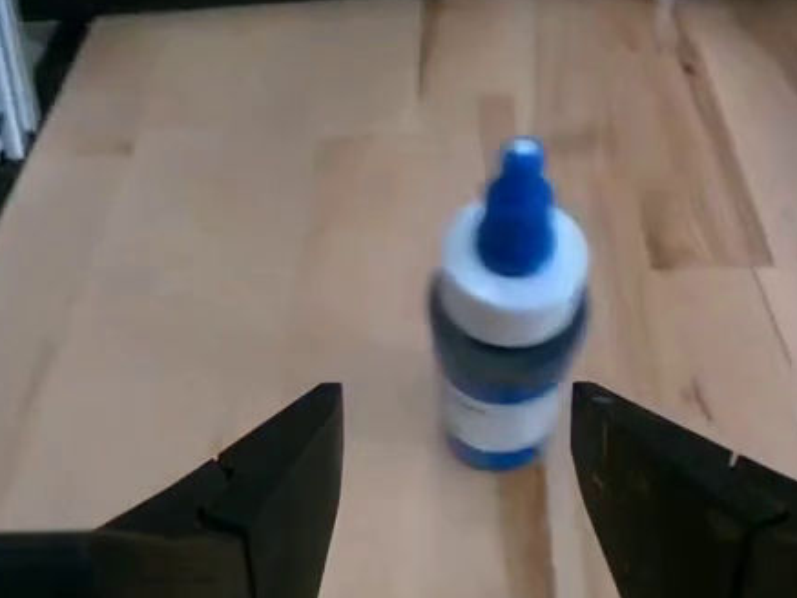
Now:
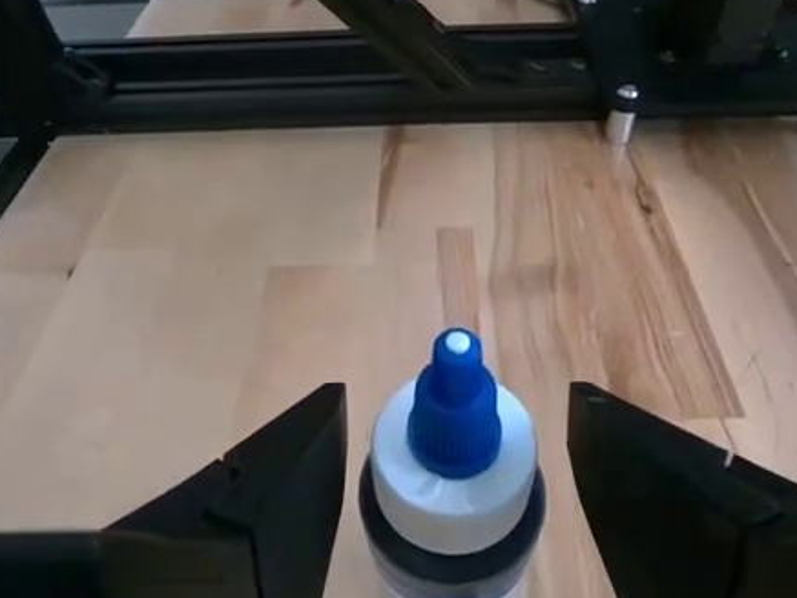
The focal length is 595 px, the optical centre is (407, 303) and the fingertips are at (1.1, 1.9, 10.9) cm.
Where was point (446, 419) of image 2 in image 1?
[510, 225]
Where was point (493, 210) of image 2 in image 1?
[533, 75]
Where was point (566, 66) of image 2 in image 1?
out of view
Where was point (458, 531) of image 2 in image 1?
[513, 323]
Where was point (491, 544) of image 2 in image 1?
[540, 340]
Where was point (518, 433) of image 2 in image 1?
[572, 246]
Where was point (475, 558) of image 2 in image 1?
[524, 352]
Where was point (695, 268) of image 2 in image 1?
[736, 127]
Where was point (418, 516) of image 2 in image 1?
[480, 309]
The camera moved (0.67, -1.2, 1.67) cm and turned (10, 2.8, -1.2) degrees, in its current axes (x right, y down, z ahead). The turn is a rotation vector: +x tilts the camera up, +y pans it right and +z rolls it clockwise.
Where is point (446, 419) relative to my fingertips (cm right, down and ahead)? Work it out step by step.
Same point in image 1: (510, 225)
Lens distortion: small
With the camera's turn undone = (510, 225) rotated by (-10, -2.8, 1.2) degrees = (480, 331)
Disparity in y = 331 − 419 = -88 px
Pixels from centre = 331 − 303 = 28 px
Depth = (focal length × move down − pixels from centre × move ahead) ÷ disparity = (595 × (-1.2) − 28 × 1.67) ÷ (-88) = (-714 − 46.76) ÷ (-88) = -760.76 ÷ (-88) = 8.6 cm
Right of the camera = (x − centre x) × depth ÷ focal length = (446 − 407) × 8.6 ÷ 595 = 0.6 cm
Down from the camera = (y − centre y) × depth ÷ focal length = (419 − 303) × 8.6 ÷ 595 = 1.7 cm
Offset = (right, down, depth) − fingertips = (0.6, 1.7, 8.6) − (1.1, 1.9, 10.9) = (-0.5, -0.2, -2.3) cm
Would the fingertips close on that exact spot? yes
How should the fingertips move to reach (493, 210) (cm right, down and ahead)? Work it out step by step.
Same point in image 1: (533, 75)
Lens distortion: small
With the camera's turn undone = (533, 75) rotated by (-10, -2.8, 1.2) degrees = (501, 191)
Disparity in y = 191 − 210 = -19 px
Pixels from centre = 191 − 303 = -112 px
Depth = (focal length × move down − pixels from centre × move ahead) ÷ disparity = (595 × (-1.2) − (-112) × 1.67) ÷ (-19) = (-714 − (-187.04)) ÷ (-19) = -526.96 ÷ (-19) = 27.7 cm
Right of the camera = (x − centre x) × depth ÷ focal length = (493 − 407) × 27.7 ÷ 595 = 4.0 cm
Down from the camera = (y − centre y) × depth ÷ focal length = (210 − 303) × 27.7 ÷ 595 = -4.3 cm
Offset = (right, down, depth) − fingertips = (4.0, -4.3, 27.7) − (1.1, 1.9, 10.9) = (2.9, -6.2, 16.8) cm
Would the fingertips close on that exact spot? no
